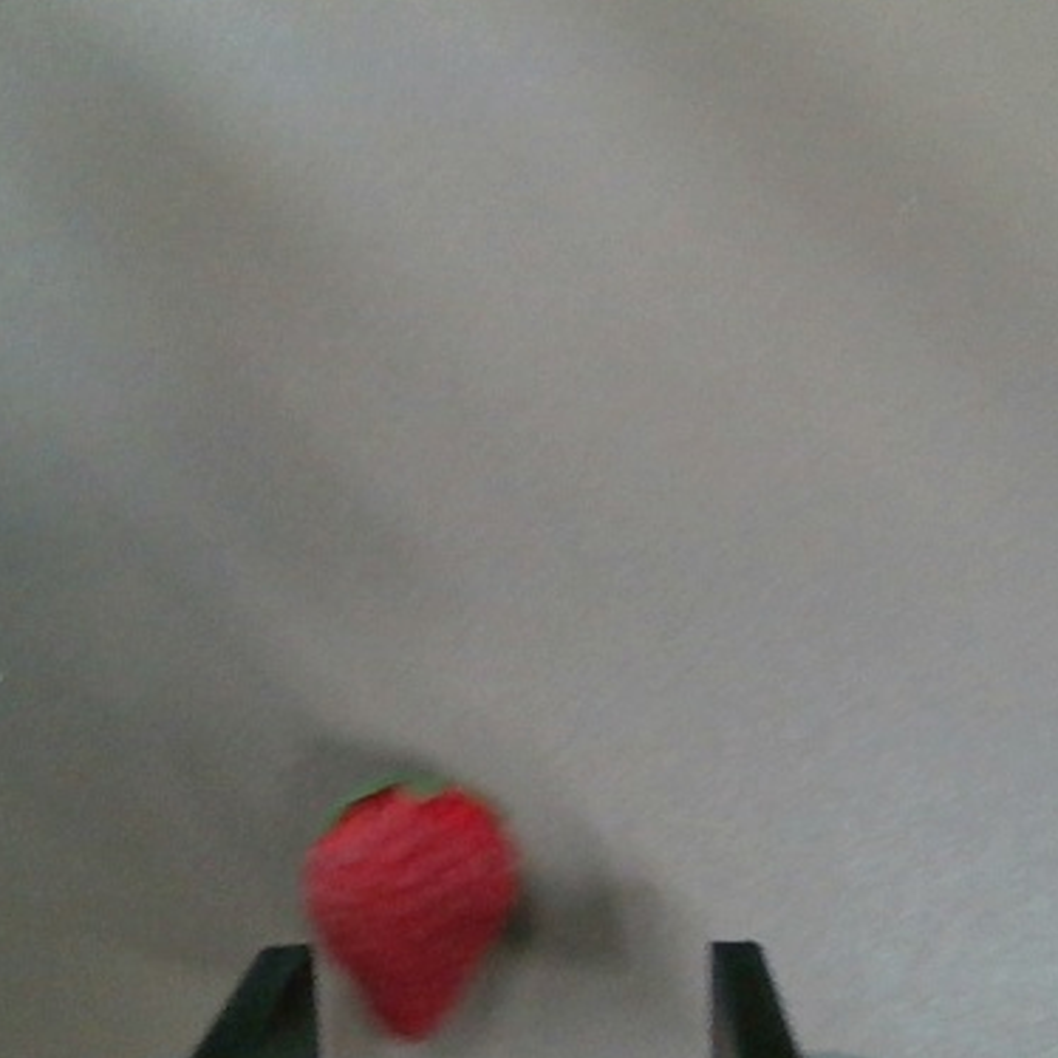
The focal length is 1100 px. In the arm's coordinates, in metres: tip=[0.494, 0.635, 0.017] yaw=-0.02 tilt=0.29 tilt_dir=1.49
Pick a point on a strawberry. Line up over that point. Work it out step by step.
Strawberry: pixel (414, 903)
Where the gripper would land: (516, 974)
Error right in the image ≈ -0.015 m
Error up in the image ≈ 0.014 m
Image right, in the arm's axes = (cos(yaw), sin(yaw)) = (cos(-0.02), sin(-0.02)) = (1.000, -0.020)
Image up, in the arm's axes = (-sin(yaw), cos(yaw)) = (0.020, 1.000)
Move = error right · image right + error up · image up = -0.015 · (1.000, -0.020) + 0.014 · (0.020, 1.000) = (-0.015, 0.014) m
Goal = tip + move = (0.494, 0.635) + (-0.015, 0.014) = (0.479, 0.649) m
Length of the move = √((-0.015)² + 0.014²) = 0.021 m
Lined up before the move (within 0.02 m)? 0.021 ≥ 0.02, so no
